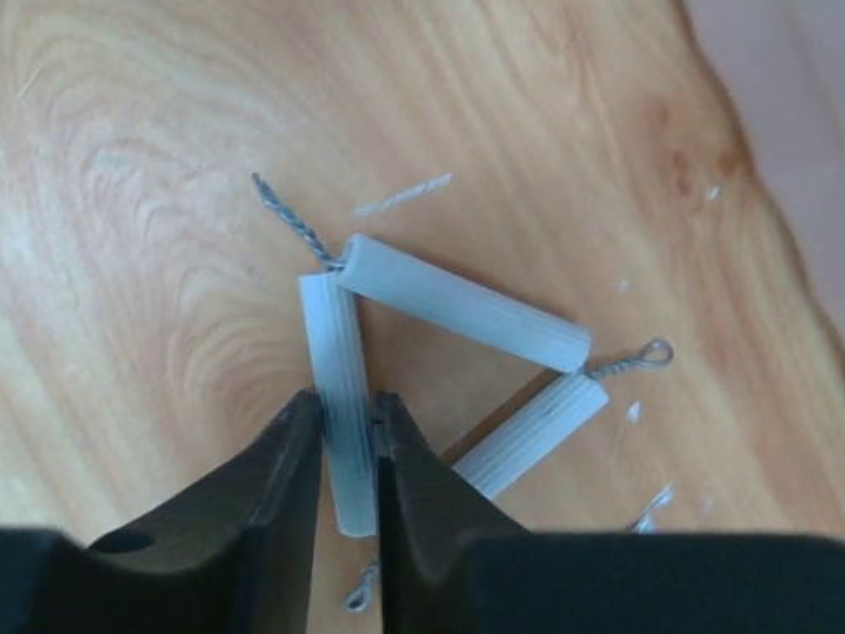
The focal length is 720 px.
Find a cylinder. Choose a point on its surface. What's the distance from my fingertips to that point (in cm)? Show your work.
Where the fingertips would meet: pixel (346, 411), depth ≈ 14.9 cm
Cylinder: pixel (389, 277), depth ≈ 14.5 cm
Forward = object depth - fingertip depth = 14.5 - 14.9 = -0.4 cm
Right of the fingertips ≈ 0.9 cm
Down from the fingertips ≈ -2.7 cm
Total distance = √(forward² + right² + down²) = √((-0.4)² + 0.9² + (-2.7)²) = 2.9 cm
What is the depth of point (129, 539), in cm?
7.6
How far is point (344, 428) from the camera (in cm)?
14.8
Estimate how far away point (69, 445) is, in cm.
14.9
